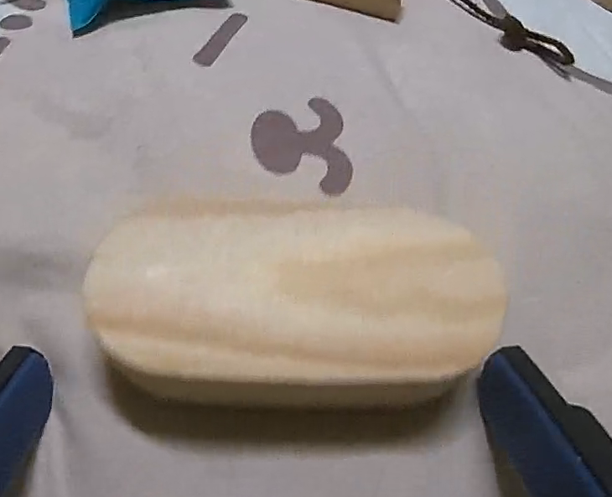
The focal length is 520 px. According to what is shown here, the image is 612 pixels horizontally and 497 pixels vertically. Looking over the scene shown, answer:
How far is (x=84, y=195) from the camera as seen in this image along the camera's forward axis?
0.128m

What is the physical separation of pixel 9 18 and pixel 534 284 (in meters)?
0.211

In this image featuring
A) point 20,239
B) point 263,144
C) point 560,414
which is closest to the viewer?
point 560,414

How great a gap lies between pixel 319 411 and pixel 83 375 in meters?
0.052

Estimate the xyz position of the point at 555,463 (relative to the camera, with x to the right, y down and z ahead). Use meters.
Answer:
(0.045, 0.039, 0.079)

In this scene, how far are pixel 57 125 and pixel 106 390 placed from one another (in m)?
0.084

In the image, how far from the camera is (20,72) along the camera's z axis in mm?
151

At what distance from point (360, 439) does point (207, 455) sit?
0.106 feet

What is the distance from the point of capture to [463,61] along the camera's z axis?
181mm

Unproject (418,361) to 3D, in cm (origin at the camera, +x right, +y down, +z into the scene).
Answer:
(2.1, 2.1, 9.4)

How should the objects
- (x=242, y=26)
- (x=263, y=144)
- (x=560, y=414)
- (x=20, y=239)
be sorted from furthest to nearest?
(x=242, y=26) → (x=263, y=144) → (x=20, y=239) → (x=560, y=414)

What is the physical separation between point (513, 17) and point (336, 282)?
0.530 ft

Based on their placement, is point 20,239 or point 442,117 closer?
point 20,239

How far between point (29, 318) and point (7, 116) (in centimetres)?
7.3

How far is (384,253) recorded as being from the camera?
4.12 inches

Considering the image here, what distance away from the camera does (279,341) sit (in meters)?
0.093

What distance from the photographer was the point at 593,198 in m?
0.153

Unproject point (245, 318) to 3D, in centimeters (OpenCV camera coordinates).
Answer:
(-1.1, 1.3, 9.5)

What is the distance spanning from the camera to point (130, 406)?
102 mm

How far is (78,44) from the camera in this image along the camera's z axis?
0.162 m

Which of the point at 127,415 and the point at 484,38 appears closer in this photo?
the point at 127,415

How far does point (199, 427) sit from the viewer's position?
0.337 ft

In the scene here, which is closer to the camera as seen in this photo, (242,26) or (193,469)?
(193,469)
